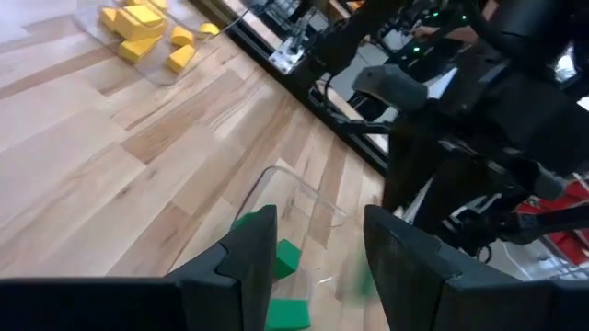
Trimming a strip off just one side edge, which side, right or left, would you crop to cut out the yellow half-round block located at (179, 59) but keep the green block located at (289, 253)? left
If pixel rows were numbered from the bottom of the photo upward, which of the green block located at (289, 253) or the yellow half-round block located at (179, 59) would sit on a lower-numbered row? the green block
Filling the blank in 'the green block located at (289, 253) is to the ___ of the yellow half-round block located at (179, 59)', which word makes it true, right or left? right
